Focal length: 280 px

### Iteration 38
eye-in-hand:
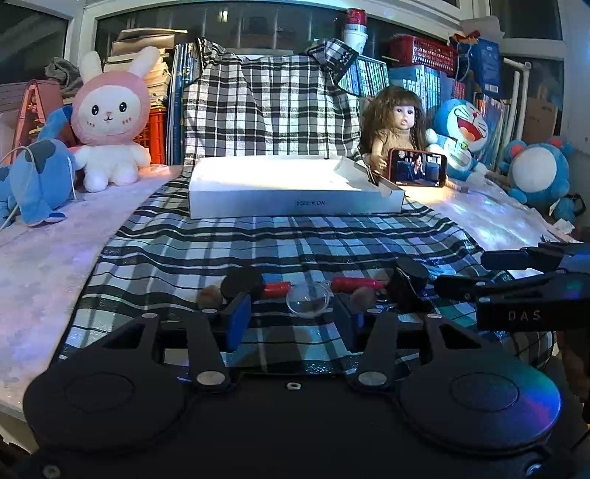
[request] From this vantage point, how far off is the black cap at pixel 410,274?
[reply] Estimated at 8.2 in.

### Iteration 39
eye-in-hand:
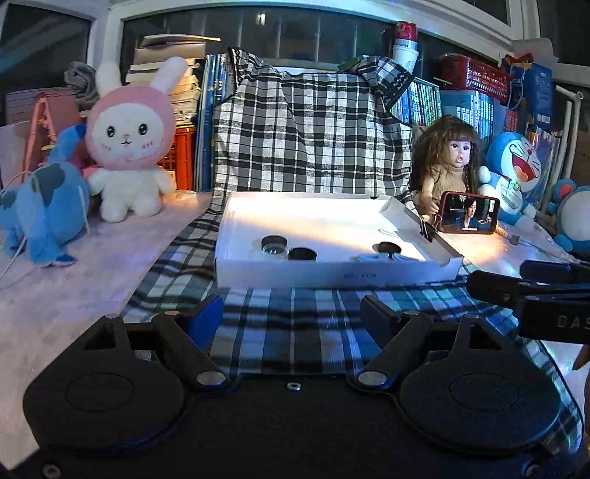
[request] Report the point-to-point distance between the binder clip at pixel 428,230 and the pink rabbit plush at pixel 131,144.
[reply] About 18.8 in, straight-line.
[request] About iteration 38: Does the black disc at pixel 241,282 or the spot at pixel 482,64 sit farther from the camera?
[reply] It's the spot at pixel 482,64.
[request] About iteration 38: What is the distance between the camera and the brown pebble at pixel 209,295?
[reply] Estimated at 7.3 in.
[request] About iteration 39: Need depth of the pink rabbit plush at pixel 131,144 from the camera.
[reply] About 14.4 in from the camera.
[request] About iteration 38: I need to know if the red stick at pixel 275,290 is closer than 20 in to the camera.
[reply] Yes
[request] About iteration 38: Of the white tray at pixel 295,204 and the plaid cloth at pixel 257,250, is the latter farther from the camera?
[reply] No
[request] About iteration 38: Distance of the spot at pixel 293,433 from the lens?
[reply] It's roughly 1.7 in from the lens.
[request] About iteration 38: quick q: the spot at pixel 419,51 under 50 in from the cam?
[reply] Yes
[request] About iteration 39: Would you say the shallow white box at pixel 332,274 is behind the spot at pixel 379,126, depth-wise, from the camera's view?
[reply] No
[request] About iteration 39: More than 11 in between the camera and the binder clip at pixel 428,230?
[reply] Yes
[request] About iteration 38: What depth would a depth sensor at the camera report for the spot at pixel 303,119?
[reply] Its depth is about 22.3 in.
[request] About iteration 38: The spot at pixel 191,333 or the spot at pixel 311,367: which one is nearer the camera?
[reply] The spot at pixel 191,333 is nearer.
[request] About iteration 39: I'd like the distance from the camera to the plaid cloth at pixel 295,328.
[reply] Depth: 9.1 in.
